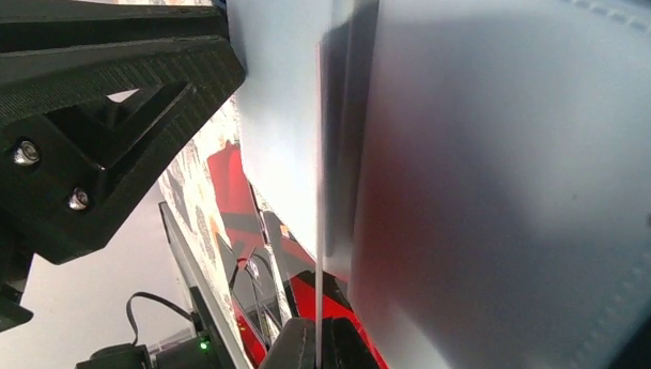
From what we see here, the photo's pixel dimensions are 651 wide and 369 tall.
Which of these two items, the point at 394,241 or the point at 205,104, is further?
the point at 205,104

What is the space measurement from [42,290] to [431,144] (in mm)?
779

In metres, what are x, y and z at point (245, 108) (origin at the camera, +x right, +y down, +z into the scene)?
(-0.026, -0.024, 0.147)

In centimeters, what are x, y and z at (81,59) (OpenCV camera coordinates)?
(-6.2, -3.2, 11.5)

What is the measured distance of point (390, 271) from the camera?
0.330 ft

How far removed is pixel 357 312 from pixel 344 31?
0.232ft

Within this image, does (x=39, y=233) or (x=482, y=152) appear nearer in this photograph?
(x=482, y=152)

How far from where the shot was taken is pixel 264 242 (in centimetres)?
23.2

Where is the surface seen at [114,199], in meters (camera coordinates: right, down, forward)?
(-0.066, 0.005, 0.141)

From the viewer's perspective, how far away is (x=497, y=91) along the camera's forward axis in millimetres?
61

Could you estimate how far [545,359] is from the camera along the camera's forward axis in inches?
2.63

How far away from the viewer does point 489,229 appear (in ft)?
0.229

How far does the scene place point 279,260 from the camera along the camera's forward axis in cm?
21.9

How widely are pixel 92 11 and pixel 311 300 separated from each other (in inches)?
5.19

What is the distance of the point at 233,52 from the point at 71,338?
2.565 feet

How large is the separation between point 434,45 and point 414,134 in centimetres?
1.6

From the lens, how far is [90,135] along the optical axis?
0.502ft

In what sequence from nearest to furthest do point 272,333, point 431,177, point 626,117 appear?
point 626,117, point 431,177, point 272,333

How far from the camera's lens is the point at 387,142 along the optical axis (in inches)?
3.46

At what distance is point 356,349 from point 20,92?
0.101m

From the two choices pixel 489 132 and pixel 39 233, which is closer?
pixel 489 132

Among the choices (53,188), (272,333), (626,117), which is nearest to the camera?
(626,117)

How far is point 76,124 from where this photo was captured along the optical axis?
5.96 inches
